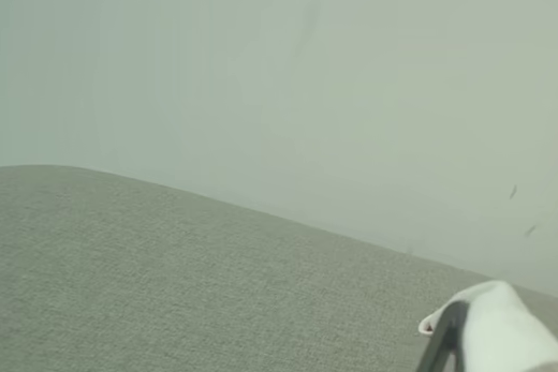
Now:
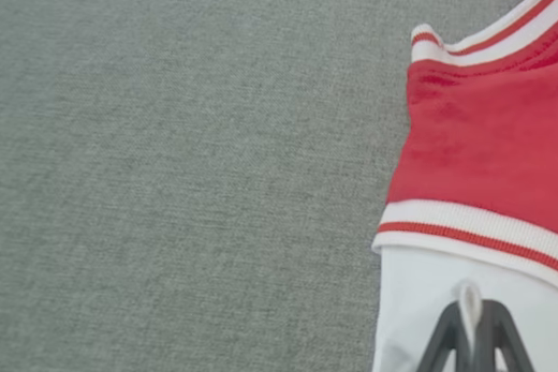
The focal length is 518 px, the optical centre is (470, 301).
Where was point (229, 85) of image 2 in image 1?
out of view
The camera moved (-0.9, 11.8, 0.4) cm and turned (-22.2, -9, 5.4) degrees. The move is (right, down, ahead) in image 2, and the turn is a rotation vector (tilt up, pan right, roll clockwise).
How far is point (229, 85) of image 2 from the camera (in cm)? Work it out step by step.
In image 1: out of view, so can't triangulate
Estimated depth ≈ 18.8 cm
